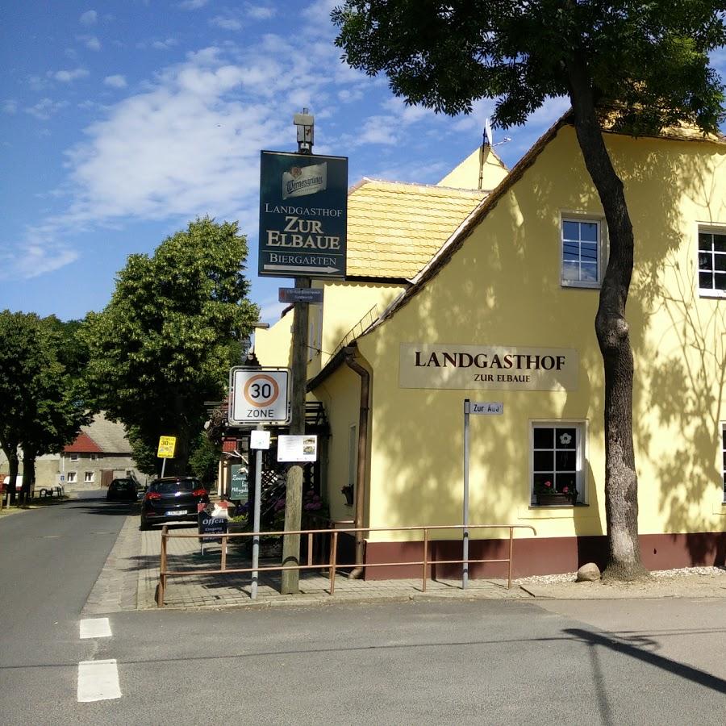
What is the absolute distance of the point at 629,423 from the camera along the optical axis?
1246 cm

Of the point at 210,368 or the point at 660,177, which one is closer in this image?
the point at 660,177

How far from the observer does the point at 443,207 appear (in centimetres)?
1973

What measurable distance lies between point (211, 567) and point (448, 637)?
709 centimetres

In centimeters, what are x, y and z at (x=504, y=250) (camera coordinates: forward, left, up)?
(1377, -233, 185)

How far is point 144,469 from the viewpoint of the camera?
226ft

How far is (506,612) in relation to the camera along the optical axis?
10047mm

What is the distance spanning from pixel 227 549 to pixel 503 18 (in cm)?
1167

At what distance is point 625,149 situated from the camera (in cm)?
1424

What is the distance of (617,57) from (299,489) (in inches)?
298

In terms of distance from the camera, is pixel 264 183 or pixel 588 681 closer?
pixel 588 681

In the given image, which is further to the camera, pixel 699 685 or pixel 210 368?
pixel 210 368

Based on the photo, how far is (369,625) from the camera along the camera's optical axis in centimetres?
927

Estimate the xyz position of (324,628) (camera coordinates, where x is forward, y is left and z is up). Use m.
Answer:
(9.08, 0.42, -2.89)

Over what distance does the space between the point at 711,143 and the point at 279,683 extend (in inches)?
481

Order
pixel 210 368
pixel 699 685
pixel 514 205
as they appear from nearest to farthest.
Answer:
1. pixel 699 685
2. pixel 514 205
3. pixel 210 368

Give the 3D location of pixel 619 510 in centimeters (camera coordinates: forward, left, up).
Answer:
(1228, -377, -216)

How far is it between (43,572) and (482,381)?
8632mm

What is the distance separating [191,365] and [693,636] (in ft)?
95.4

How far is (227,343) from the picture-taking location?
37.4 m

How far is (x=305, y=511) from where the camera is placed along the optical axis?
16.4 meters

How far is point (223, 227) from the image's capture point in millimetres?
38406

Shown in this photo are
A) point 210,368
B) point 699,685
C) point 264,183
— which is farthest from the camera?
point 210,368
